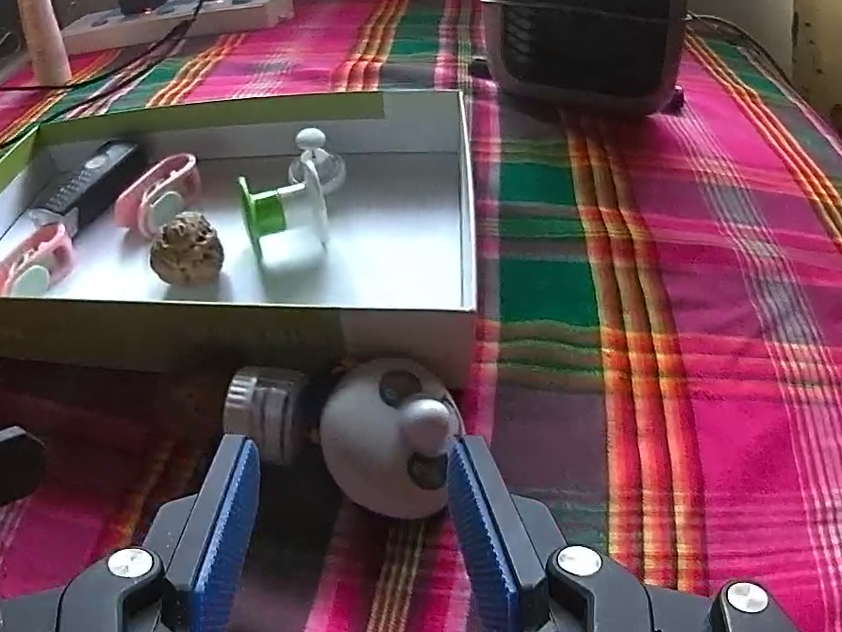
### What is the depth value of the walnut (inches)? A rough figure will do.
8 inches

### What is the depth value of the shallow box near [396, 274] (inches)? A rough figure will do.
9 inches

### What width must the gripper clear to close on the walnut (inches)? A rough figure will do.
1 inch

